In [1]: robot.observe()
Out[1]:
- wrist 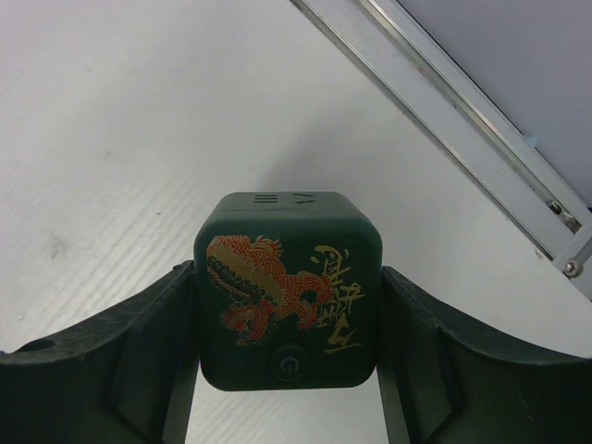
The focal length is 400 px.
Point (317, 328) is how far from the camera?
11.6 centimetres
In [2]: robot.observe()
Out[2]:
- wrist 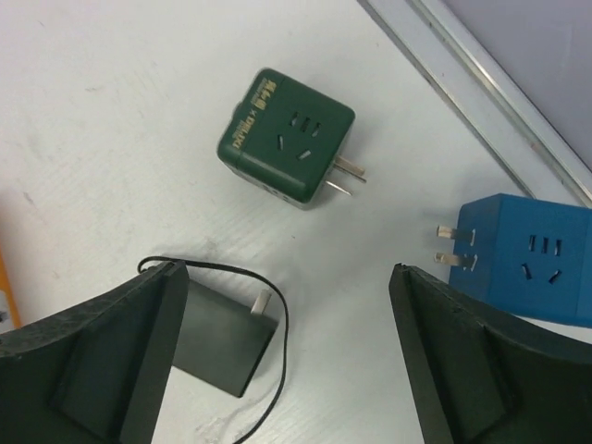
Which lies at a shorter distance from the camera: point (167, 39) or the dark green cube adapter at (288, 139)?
the dark green cube adapter at (288, 139)
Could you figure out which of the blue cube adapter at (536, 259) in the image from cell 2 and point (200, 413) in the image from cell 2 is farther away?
point (200, 413) in the image from cell 2
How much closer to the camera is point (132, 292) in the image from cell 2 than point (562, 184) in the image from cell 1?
15.9 centimetres
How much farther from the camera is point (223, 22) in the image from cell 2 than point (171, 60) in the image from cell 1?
6.2 centimetres
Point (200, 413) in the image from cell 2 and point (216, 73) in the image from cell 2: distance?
22.3 centimetres
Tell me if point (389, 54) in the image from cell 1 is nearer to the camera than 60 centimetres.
yes
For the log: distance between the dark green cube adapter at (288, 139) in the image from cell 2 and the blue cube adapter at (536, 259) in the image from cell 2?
13.6 centimetres
